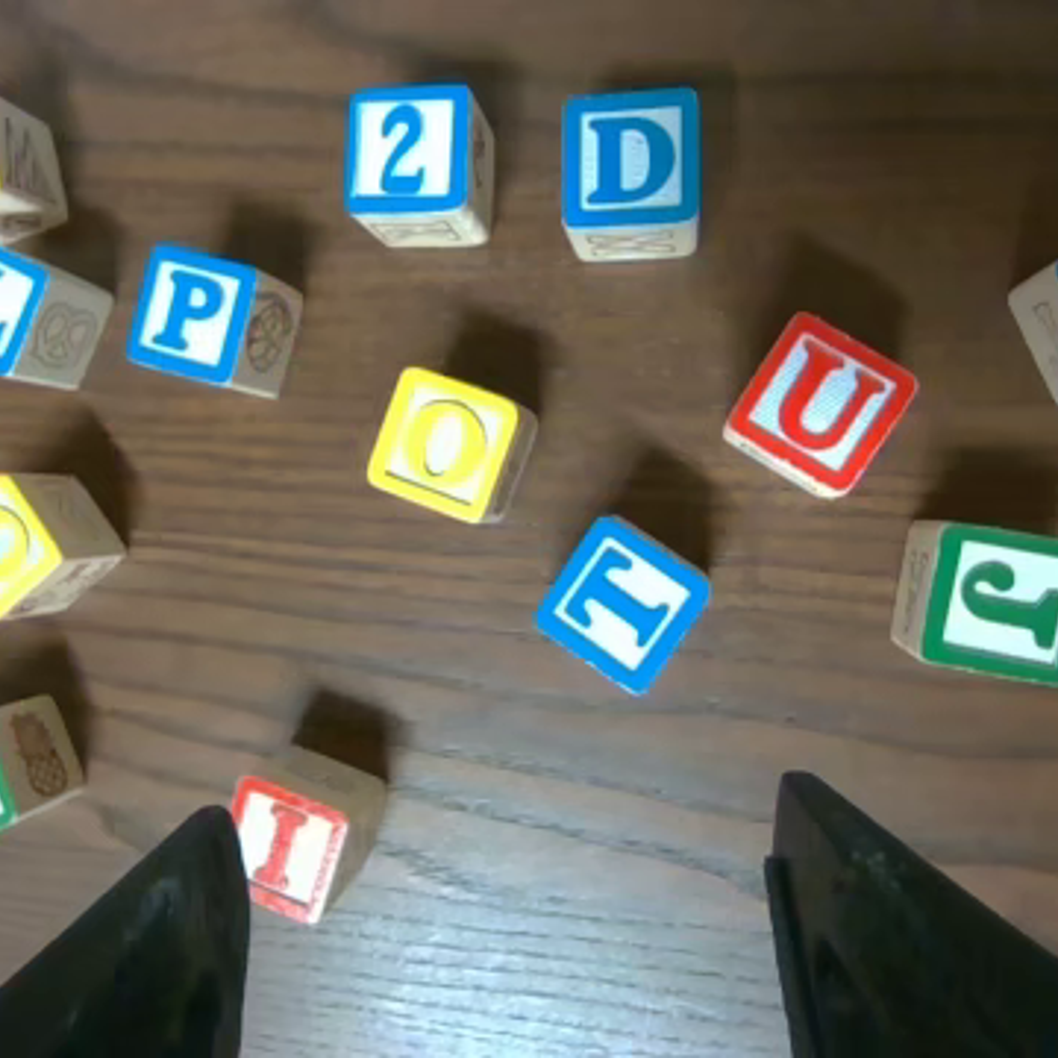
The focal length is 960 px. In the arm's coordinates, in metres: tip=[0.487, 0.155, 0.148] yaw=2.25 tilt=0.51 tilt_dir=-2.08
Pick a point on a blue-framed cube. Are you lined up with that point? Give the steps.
Blue-framed cube: at (630, 592)
Where the gripper would land: (608, 685)
Offset right in the picture ≈ 0.007 m
Offset up in the picture ≈ 0.025 m
Picture right, in the arm's axes = (cos(yaw), sin(yaw)) = (cos(2.25), sin(2.25)) = (-0.628, 0.778)
Picture up, in the arm's axes = (-sin(yaw), cos(yaw)) = (-0.778, -0.628)
Move = offset right × picture right + offset up × picture up = 0.007 × (-0.628, 0.778) + 0.025 × (-0.778, -0.628) = (-0.024, -0.010) m
New position = tip + move = (0.487, 0.155) + (-0.024, -0.010) = (0.463, 0.145) m
Length of the move = √((-0.024)² + (-0.010)²) = 0.026 m
Lined up (within 0.02 m)? 0.026 ≥ 0.02, so no
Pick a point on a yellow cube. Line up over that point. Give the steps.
Yellow cube: at (462, 430)
Where the gripper would land: (608, 685)
Offset right in the picture ≈ -0.031 m
Offset up in the picture ≈ 0.062 m
Picture right, in the arm's axes = (cos(yaw), sin(yaw)) = (cos(2.25), sin(2.25)) = (-0.628, 0.778)
Picture up, in the arm's axes = (-sin(yaw), cos(yaw)) = (-0.778, -0.628)
Move = offset right × picture right + offset up × picture up = -0.031 × (-0.628, 0.778) + 0.062 × (-0.778, -0.628) = (-0.029, -0.063) m
New position = tip + move = (0.487, 0.155) + (-0.029, -0.063) = (0.458, 0.092) m
Length of the move = √((-0.029)² + (-0.063)²) = 0.069 m
Lined up to begin with (within 0.02 m)? 0.069 ≥ 0.02, so no
